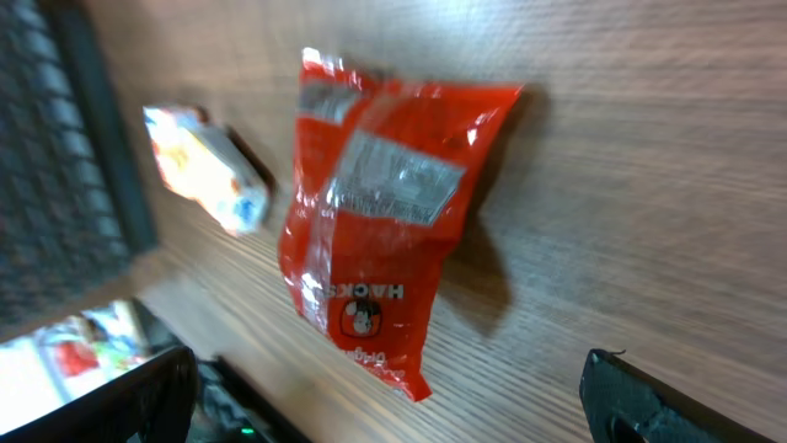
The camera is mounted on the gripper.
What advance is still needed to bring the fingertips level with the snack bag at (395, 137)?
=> 7 centimetres
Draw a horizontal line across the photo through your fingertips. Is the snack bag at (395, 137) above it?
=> Yes
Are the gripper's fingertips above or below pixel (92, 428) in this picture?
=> Above
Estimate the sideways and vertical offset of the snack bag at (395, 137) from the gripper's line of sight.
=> Right: 0 centimetres; up: 4 centimetres
